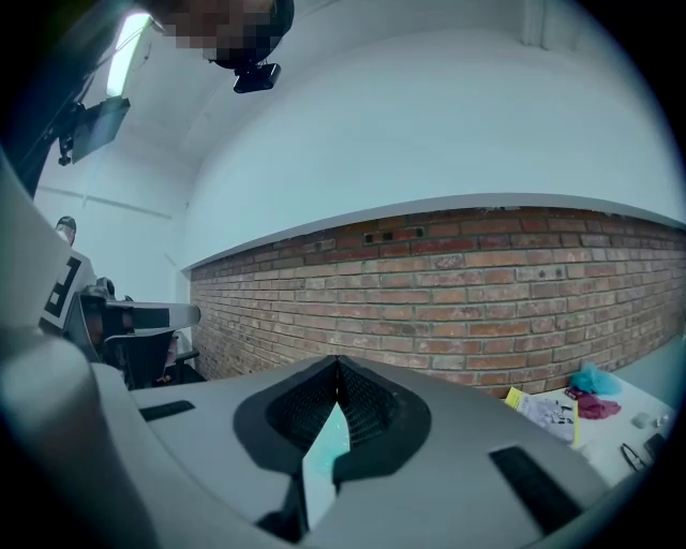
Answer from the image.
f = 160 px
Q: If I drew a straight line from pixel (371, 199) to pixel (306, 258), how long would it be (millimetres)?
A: About 414 millimetres
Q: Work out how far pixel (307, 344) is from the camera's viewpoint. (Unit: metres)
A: About 0.717 metres
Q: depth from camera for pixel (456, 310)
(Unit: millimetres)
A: About 459 millimetres
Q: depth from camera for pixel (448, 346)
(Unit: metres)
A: About 0.456 metres
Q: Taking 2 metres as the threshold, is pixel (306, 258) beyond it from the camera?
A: No
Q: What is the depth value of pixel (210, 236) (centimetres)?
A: About 105.7 centimetres
